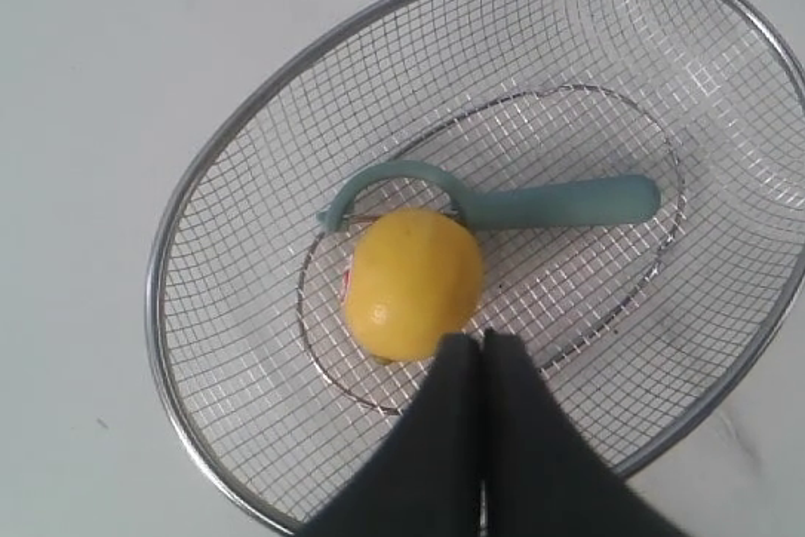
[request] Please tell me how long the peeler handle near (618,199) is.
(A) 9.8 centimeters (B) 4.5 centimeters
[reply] A
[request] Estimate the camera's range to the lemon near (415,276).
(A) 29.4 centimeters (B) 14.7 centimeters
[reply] A
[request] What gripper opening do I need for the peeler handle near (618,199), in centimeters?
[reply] 2.0 centimeters
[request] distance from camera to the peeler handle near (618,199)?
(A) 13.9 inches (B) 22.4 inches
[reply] A
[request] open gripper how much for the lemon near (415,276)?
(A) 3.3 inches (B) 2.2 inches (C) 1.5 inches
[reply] B
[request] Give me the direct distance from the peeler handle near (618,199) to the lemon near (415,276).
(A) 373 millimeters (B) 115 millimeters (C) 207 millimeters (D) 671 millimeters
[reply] B
